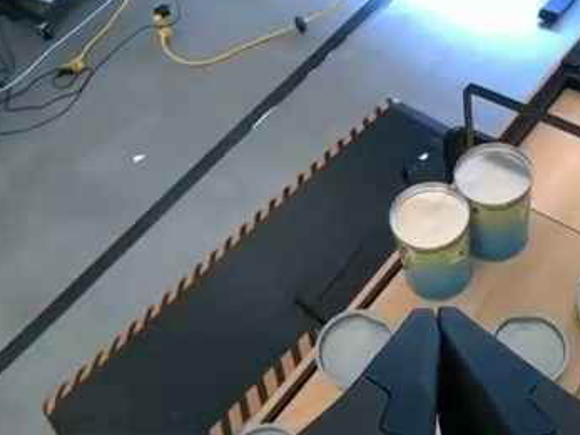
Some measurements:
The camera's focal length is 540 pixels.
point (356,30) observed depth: 2.303 m
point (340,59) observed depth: 2.230 m
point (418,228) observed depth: 0.446 m
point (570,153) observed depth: 0.597 m
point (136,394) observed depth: 1.584 m
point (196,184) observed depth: 2.046 m
